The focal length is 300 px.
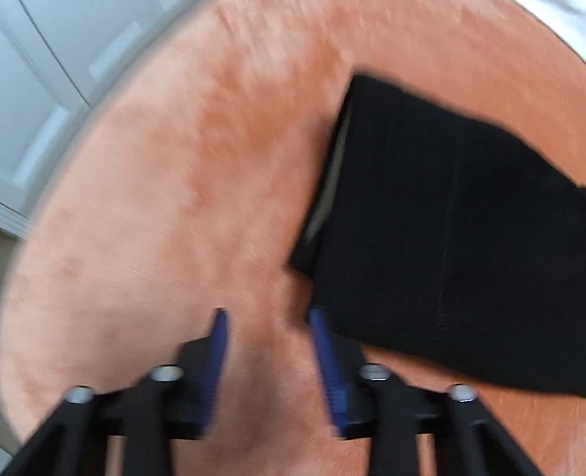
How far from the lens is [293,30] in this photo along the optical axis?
0.226 m

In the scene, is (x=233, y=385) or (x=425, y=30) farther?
(x=425, y=30)

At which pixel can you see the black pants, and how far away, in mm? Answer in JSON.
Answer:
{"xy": [461, 233], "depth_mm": 167}

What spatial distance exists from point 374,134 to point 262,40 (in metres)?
0.136

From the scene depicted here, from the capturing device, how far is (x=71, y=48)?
533 millimetres

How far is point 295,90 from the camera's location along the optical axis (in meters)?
0.206

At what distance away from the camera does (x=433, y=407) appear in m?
0.067

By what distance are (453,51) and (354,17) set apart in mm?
120

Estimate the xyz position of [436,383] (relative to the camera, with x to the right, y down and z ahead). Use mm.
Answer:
(96, 94, 163)

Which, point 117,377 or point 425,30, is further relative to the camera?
point 425,30

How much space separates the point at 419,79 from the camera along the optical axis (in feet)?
0.751

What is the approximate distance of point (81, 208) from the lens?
0.544ft

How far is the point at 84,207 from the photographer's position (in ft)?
0.546

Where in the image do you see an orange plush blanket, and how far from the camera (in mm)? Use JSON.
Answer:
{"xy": [172, 160], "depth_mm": 181}

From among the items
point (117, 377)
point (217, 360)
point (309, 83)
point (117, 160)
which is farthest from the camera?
point (309, 83)

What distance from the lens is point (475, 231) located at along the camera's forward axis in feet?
0.551

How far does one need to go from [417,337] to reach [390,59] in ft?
0.773

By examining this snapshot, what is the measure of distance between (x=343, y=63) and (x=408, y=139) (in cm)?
9.9

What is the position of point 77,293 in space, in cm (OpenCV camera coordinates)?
(-13.7, 3.5, 15.2)
